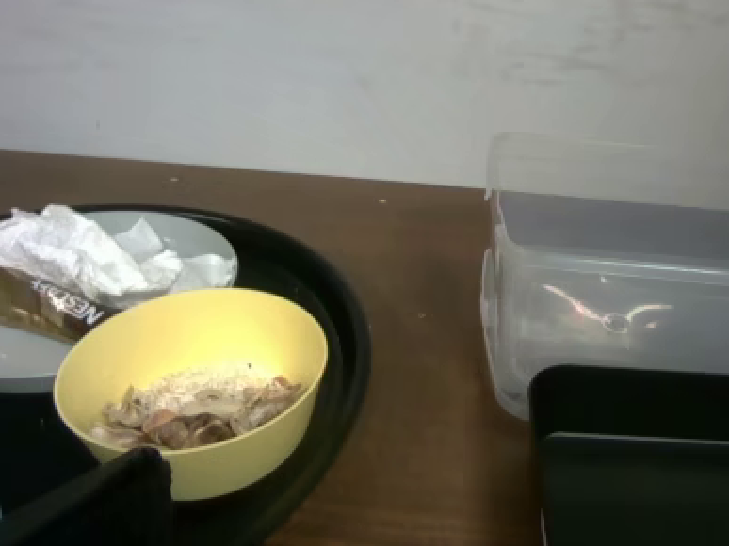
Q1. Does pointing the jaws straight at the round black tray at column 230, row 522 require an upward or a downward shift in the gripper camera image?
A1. Seen from the hand camera, aiming at the round black tray calls for a shift down.

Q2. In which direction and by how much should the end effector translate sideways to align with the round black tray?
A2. The off-center distance of the round black tray from the gripper centerline is 101mm to the left.

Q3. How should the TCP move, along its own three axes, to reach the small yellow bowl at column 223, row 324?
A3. In the end effector's own frame, reaching the small yellow bowl at column 223, row 324 takes a move of 130mm to the left, 100mm down and 216mm forward.

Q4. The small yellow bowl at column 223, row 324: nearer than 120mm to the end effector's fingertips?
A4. Nope.

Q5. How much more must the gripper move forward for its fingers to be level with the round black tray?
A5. For the fingertips to be even with the round black tray, the arm must advance 124mm.

